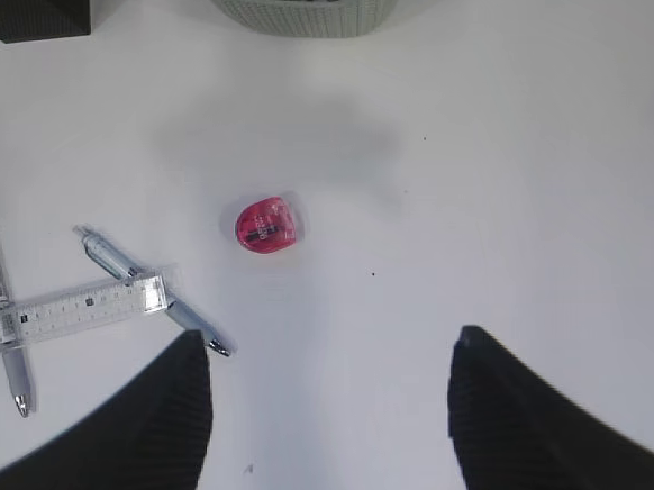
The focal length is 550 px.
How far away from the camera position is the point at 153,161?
1.385ft

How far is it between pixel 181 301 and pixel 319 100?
183 mm

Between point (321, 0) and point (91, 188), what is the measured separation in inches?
8.82

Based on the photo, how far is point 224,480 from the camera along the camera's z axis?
0.402m

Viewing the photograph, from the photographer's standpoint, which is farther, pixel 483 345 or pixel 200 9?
pixel 200 9

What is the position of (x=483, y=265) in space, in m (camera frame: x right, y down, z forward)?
(0.112, 0.015, 0.395)

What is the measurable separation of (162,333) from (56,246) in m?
0.106

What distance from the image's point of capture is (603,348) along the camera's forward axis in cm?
38.5

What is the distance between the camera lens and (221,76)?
1.383 feet

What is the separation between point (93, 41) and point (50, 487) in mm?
438

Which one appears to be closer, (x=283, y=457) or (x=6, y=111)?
(x=283, y=457)

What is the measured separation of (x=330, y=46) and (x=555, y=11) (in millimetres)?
167

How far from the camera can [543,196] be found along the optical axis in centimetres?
39.5

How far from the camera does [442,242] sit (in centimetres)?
39.9

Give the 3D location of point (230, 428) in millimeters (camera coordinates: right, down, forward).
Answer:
(-69, 132, 404)

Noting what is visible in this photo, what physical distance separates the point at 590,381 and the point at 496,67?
0.761ft

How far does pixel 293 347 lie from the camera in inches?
15.89

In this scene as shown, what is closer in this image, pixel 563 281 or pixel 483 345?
pixel 483 345

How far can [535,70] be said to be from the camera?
40.1 cm

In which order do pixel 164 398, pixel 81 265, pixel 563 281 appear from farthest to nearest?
pixel 81 265 > pixel 563 281 > pixel 164 398

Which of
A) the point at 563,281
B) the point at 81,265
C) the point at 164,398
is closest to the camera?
the point at 164,398

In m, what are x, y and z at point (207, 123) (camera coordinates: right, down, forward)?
(-0.091, -0.093, 0.420)

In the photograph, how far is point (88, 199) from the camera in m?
0.424
